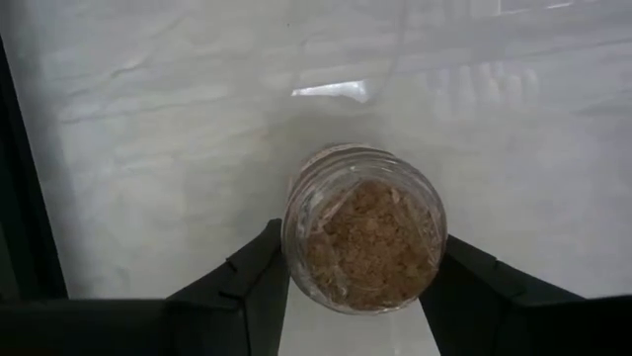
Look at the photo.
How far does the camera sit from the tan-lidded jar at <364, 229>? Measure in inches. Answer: I'd say 2.9 in.
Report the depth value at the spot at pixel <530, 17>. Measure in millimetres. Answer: The depth is 117 mm.
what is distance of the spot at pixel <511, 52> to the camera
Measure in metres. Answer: Roughly 0.118 m.
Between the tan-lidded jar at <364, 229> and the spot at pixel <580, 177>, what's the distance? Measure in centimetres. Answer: 11.0 cm or so.
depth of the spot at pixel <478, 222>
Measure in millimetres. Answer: 127 mm, roughly.
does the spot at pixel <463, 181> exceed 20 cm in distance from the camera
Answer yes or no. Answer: no
